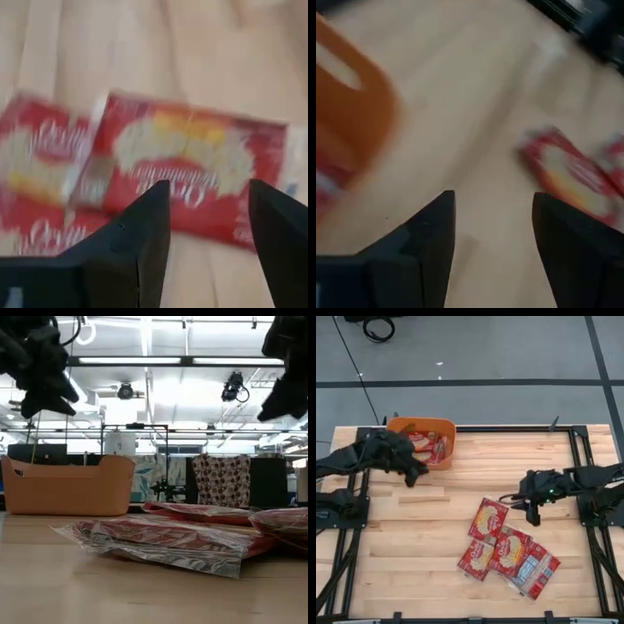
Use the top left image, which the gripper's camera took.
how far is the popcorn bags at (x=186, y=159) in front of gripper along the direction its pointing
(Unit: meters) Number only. 0.131
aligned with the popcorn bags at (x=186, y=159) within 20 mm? no
